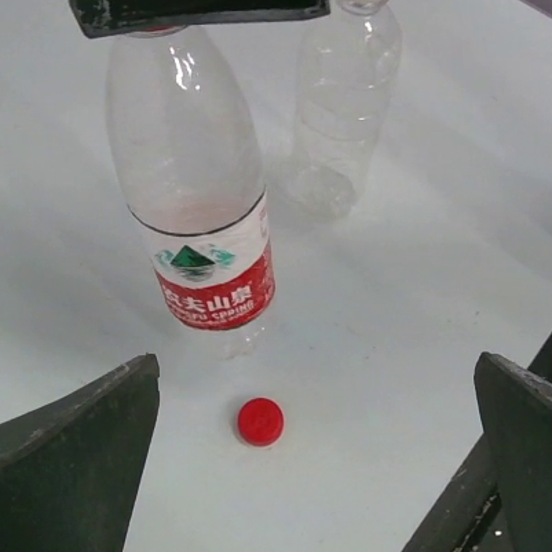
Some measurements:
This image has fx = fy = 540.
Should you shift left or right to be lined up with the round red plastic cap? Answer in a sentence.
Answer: Relative to my fingers, the round red plastic cap is on my left.
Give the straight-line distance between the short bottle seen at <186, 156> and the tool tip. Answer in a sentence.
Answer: The short bottle seen at <186, 156> is located 12.0 cm from the end effector's fingertips.
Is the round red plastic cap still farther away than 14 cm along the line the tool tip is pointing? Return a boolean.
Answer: False
